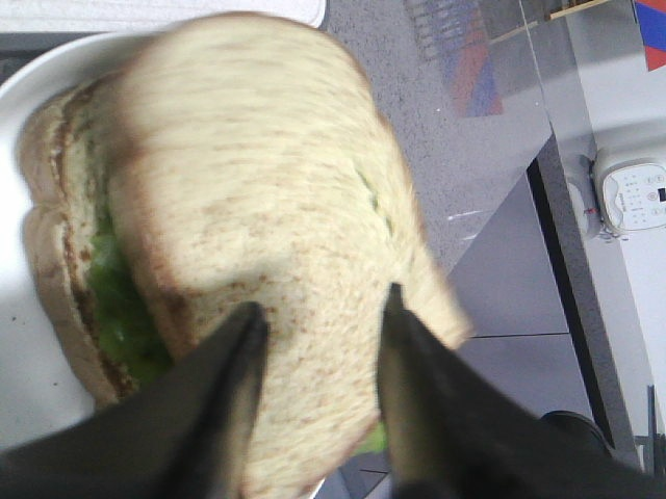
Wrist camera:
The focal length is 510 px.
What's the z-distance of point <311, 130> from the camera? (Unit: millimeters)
It's 169 millimeters away.
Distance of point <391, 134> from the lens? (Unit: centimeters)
Estimated at 20.8 centimeters.
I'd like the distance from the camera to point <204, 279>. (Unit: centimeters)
13.7 centimeters, roughly.
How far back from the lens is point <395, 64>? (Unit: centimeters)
I'd estimate 39.7 centimeters.
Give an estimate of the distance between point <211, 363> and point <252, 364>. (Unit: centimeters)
My estimate is 2.2 centimeters.
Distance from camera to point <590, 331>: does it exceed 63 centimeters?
yes
